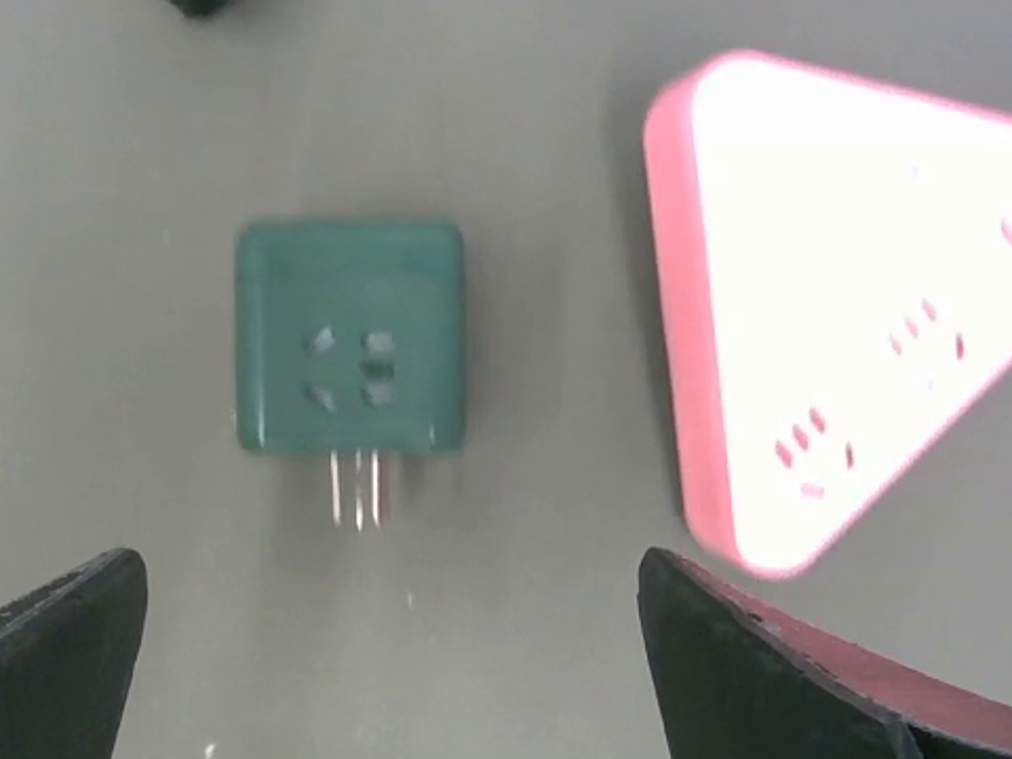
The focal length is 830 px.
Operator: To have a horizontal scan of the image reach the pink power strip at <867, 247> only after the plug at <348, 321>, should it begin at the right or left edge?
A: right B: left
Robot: B
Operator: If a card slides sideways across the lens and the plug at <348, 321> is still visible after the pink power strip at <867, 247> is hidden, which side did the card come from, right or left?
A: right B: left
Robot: A
